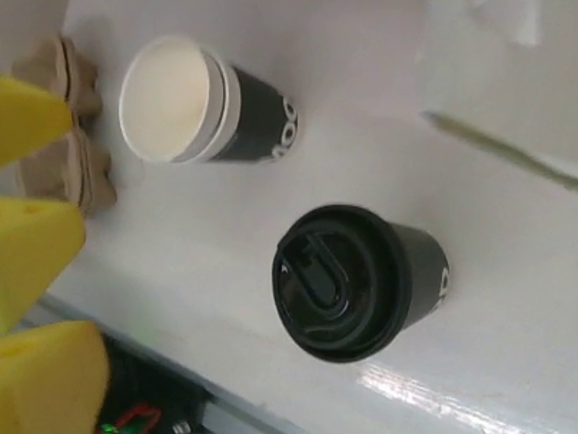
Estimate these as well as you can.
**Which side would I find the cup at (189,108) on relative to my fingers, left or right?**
Left.

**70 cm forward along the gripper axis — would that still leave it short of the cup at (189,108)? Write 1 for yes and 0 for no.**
0

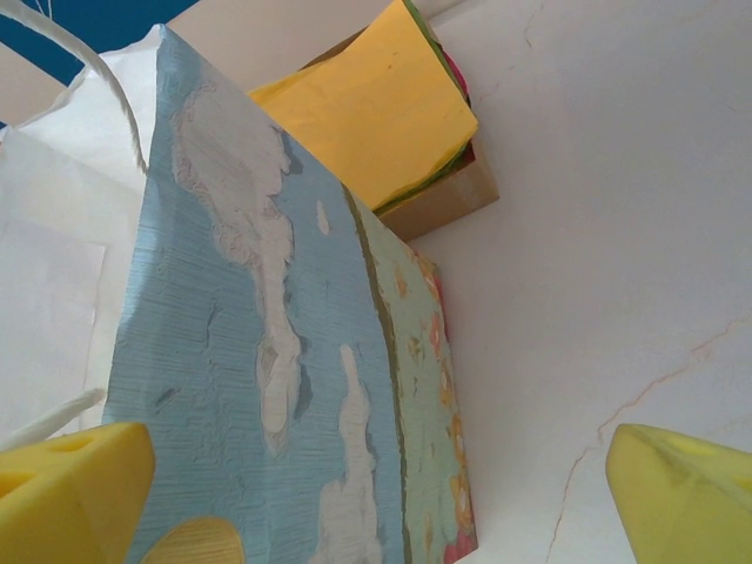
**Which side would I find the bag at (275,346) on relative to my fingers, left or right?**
Left.

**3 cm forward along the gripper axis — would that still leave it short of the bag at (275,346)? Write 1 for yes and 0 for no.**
1

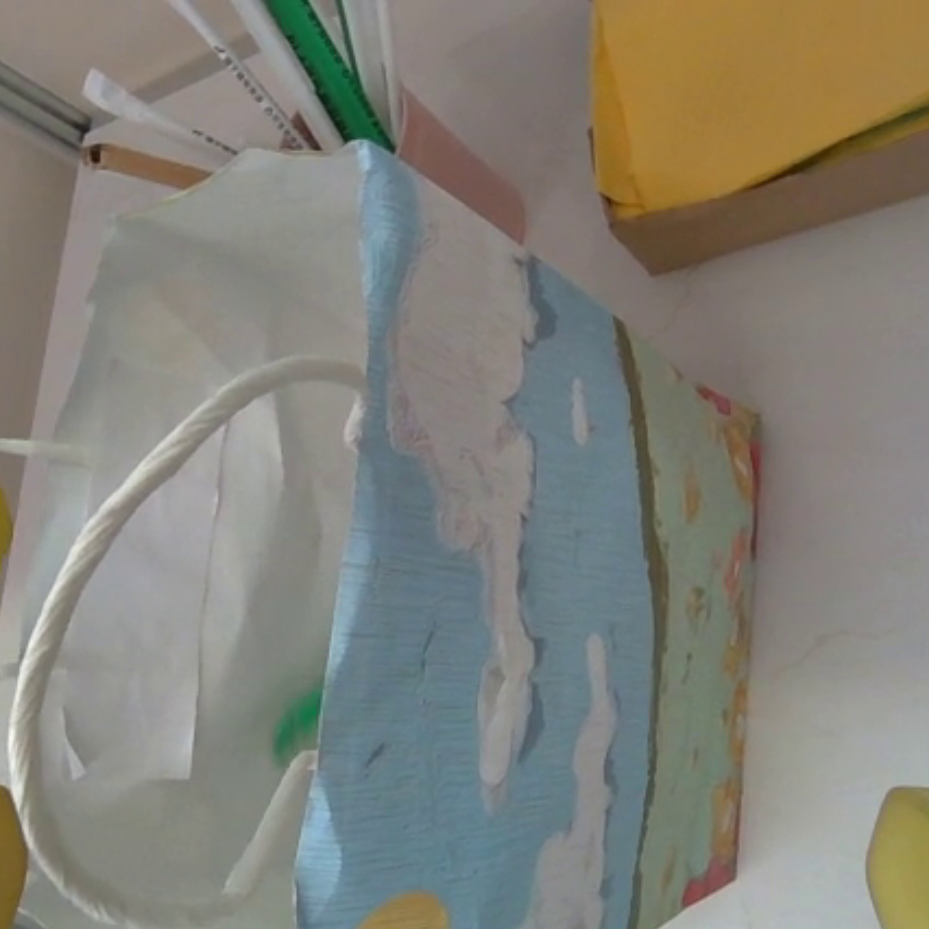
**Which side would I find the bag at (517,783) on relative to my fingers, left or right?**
Right.

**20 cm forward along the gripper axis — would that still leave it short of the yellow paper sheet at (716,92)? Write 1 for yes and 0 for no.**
1

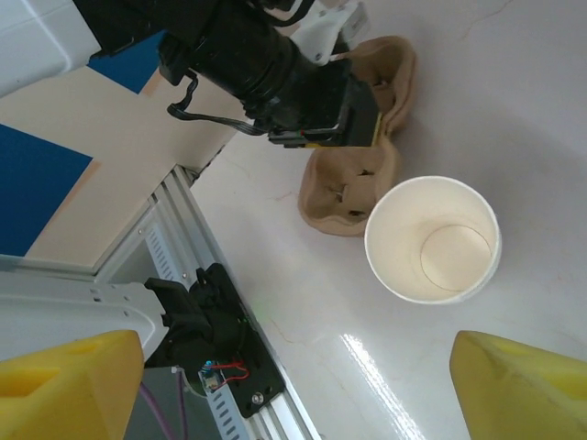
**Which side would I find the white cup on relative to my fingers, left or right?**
Right.

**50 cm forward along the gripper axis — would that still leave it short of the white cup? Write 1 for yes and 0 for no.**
0

